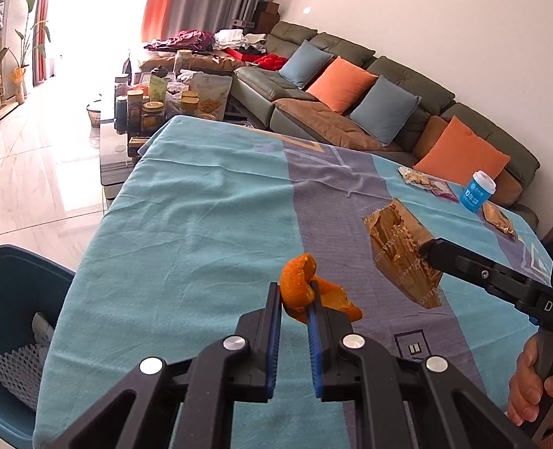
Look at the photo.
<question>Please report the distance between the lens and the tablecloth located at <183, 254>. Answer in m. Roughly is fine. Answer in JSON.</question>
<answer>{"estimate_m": 0.22}</answer>
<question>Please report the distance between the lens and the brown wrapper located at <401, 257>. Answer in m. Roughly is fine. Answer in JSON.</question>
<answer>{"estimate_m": 0.15}</answer>
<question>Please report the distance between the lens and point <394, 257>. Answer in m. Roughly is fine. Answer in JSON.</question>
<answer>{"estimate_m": 0.15}</answer>
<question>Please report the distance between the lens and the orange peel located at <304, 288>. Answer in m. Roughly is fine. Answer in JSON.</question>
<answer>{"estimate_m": 0.10}</answer>
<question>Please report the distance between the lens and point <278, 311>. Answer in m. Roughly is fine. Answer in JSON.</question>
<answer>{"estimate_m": 0.10}</answer>
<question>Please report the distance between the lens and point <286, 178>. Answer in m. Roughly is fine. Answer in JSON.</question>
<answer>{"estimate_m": 0.35}</answer>
